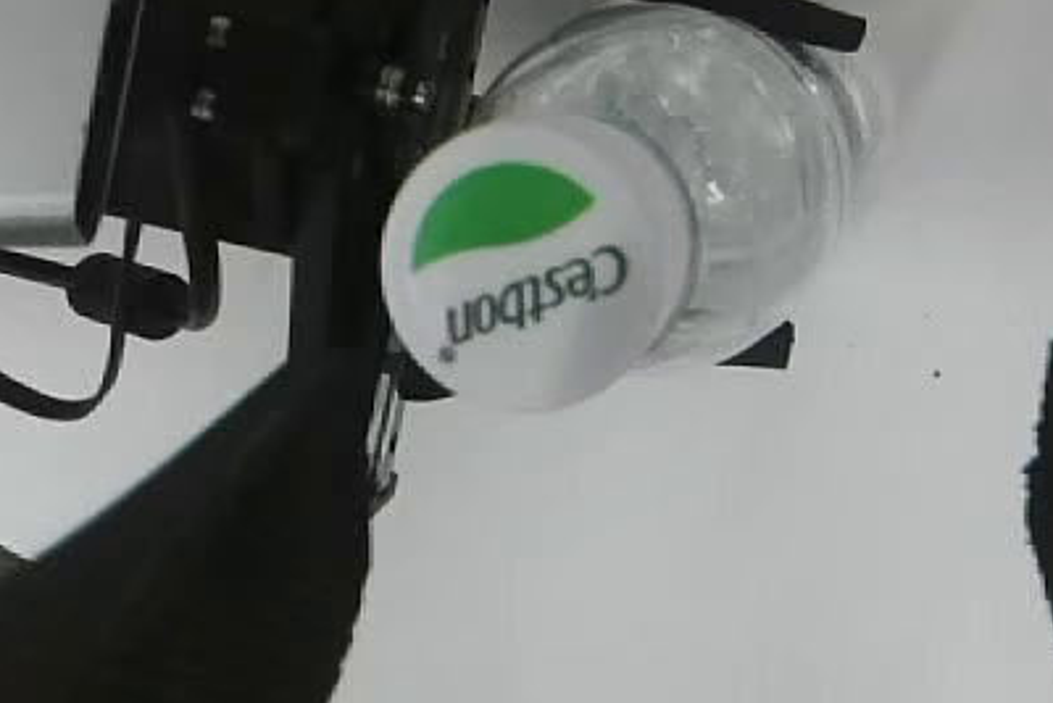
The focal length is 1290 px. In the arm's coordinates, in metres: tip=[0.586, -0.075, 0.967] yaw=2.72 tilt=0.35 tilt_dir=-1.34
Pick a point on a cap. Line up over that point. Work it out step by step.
Cap: at (530, 261)
Going straight down, the gripper lands at: (828, 226)
Error right in the picture: about -0.024 m
Error up in the picture: about 0.012 m (as if seen from straight overhead; perspective puts the point's pixel below the landing spot)
Picture right, in the arm's axes = (cos(yaw), sin(yaw)) = (cos(2.72), sin(2.72)) = (-0.912, 0.409)
Picture up, in the arm's axes = (-sin(yaw), cos(yaw)) = (-0.409, -0.912)
Move = error right * picture right + error up * picture up = -0.024 * (-0.912, 0.409) + 0.012 * (-0.409, -0.912) = (0.017, -0.021) m
Target = tip + move = (0.586, -0.075) + (0.017, -0.021) = (0.603, -0.096) m
Length of the move = sqrt(0.017^2 + (-0.021)^2) = 0.027 m
Lined up already (within 0.02 m)? 0.027 >= 0.02, so no
